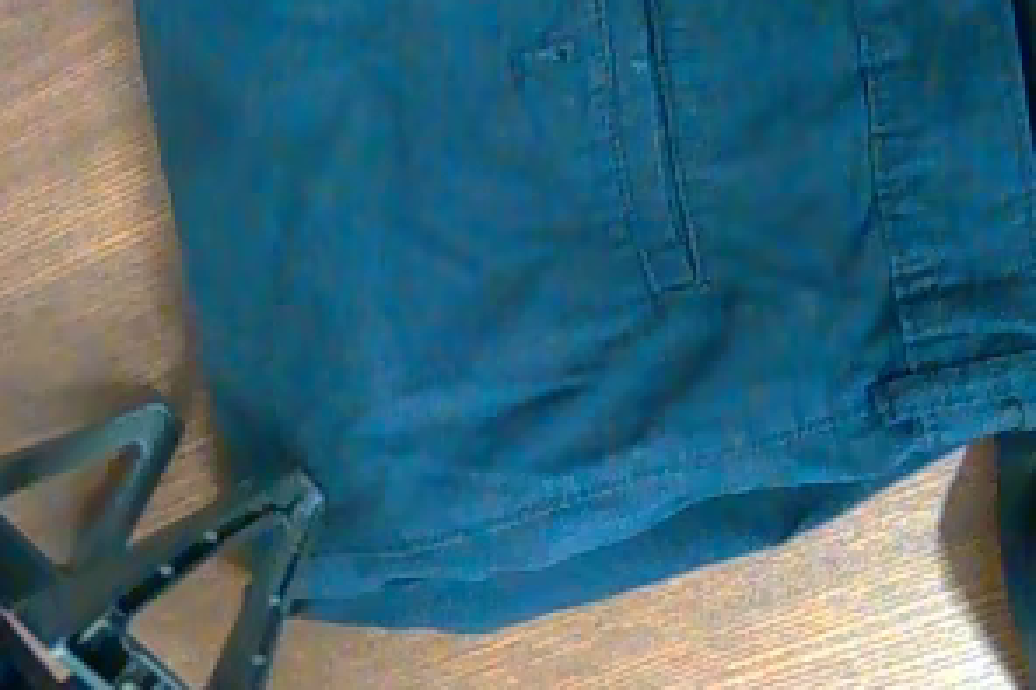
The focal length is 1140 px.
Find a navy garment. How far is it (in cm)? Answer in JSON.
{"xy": [579, 40], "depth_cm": 30.8}
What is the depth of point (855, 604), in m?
0.34
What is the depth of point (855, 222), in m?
0.31
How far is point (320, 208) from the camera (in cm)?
30.3
